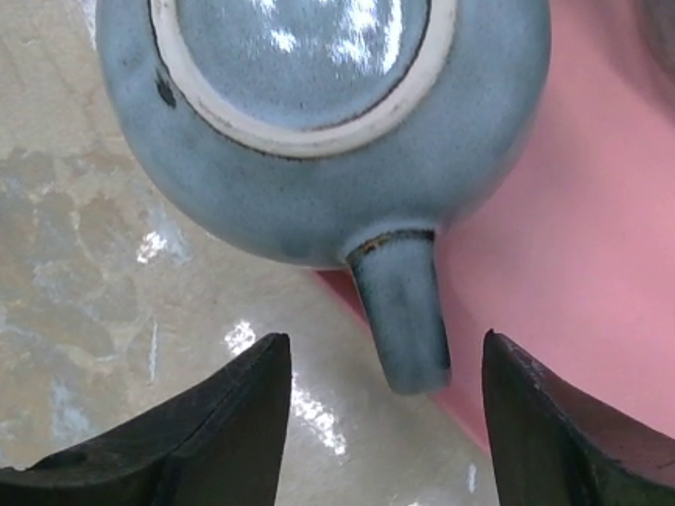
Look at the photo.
At which pixel can you see the pink tray, and how far away, in inches?
column 658, row 295, 7.2 inches
